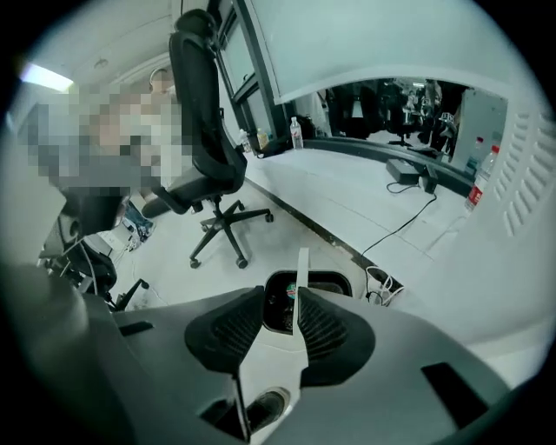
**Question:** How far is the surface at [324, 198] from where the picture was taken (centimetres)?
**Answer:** Approximately 56.2 cm

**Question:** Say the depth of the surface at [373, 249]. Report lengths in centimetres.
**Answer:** Approximately 44.1 cm

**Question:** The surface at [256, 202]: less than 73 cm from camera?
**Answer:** No

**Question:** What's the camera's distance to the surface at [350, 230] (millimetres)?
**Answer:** Approximately 514 mm

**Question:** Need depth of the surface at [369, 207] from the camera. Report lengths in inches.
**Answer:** Approximately 15.1 in

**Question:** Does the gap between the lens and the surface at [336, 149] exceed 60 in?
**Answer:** No

